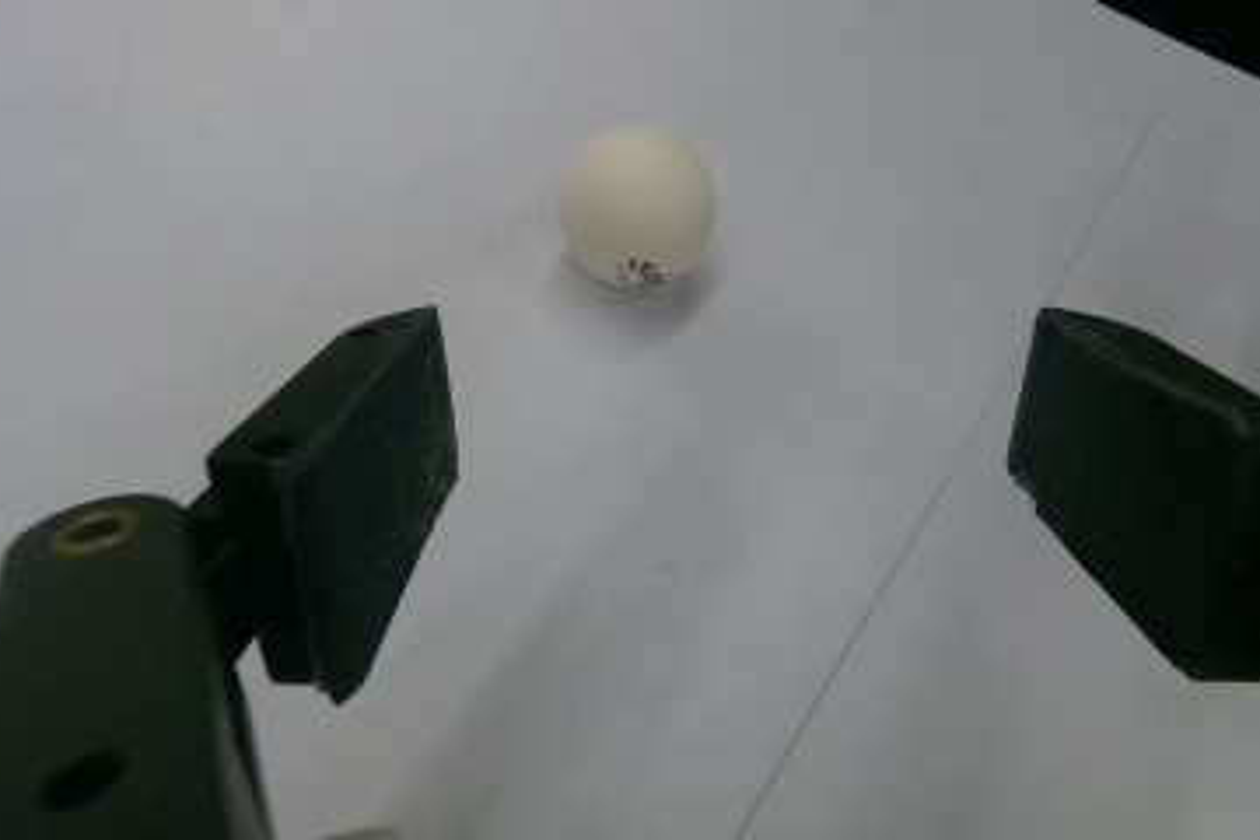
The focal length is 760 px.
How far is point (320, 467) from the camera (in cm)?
7.2
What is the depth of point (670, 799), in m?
0.141
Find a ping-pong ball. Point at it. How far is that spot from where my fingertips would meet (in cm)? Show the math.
Where the fingertips would meet: at (718, 386), depth ≈ 10.8 cm
Ping-pong ball: at (638, 201), depth ≈ 17.4 cm
Ahead = object depth - fingertip depth = 17.4 - 10.8 = 6.6 cm
Right of the fingertips ≈ -1.5 cm
Down from the fingertips ≈ -4.5 cm
Total distance = sqrt(ahead^2 + right^2 + down^2) = sqrt(6.6^2 + (-1.5)^2 + (-4.5)^2) = 8.1 cm
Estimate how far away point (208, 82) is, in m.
0.222
